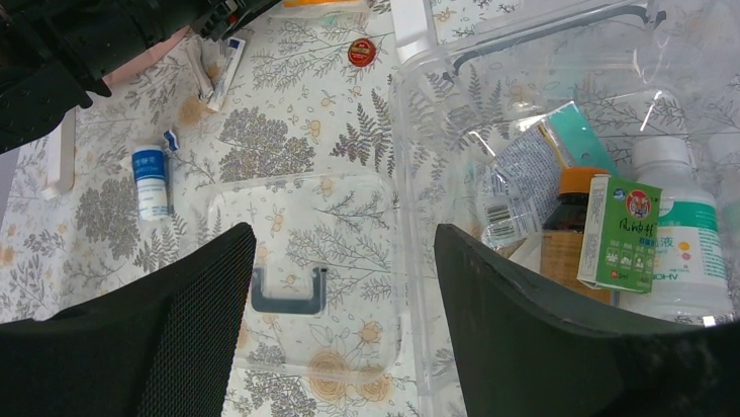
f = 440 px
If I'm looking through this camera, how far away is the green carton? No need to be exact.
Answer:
9 inches.
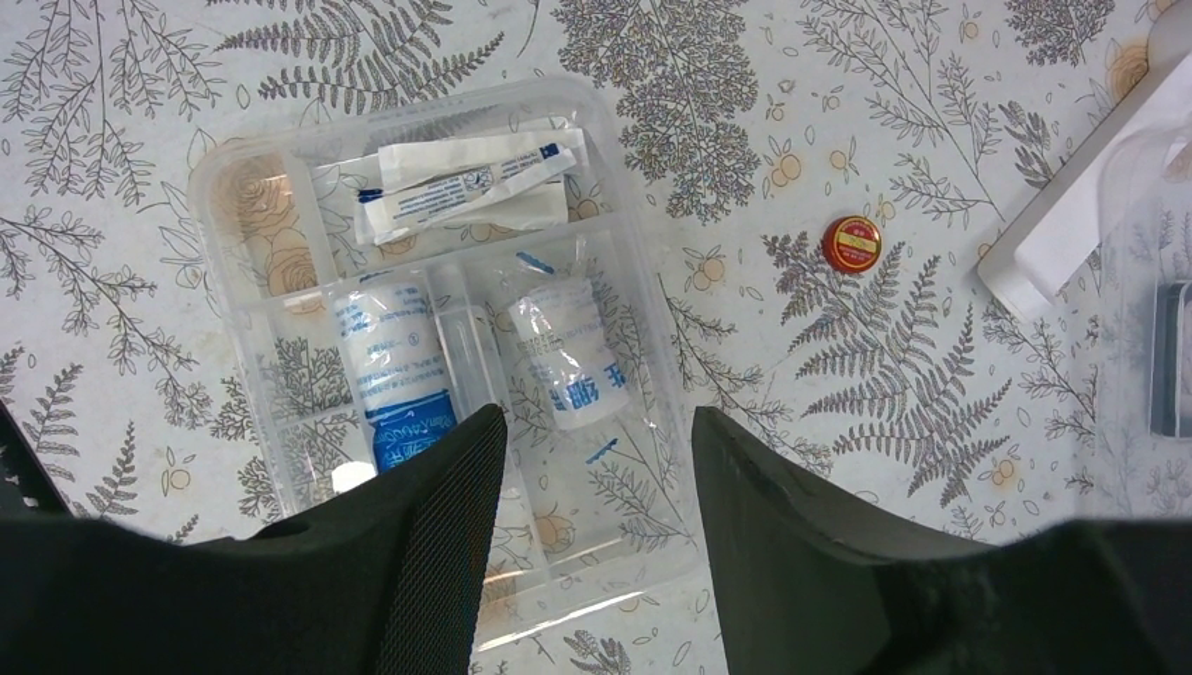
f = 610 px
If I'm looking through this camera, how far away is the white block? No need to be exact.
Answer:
11 inches.
